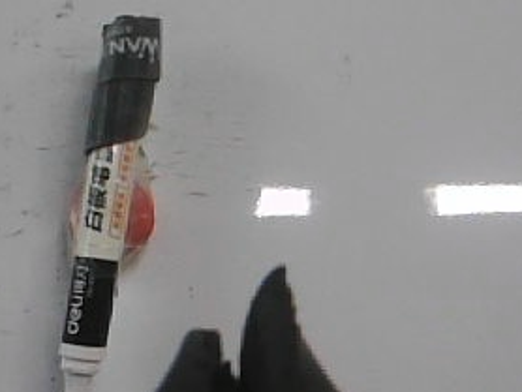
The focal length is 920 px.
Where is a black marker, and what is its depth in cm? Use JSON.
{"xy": [130, 57], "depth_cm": 29.9}
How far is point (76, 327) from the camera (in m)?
0.295
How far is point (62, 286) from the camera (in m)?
0.322
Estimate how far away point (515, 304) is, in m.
0.336
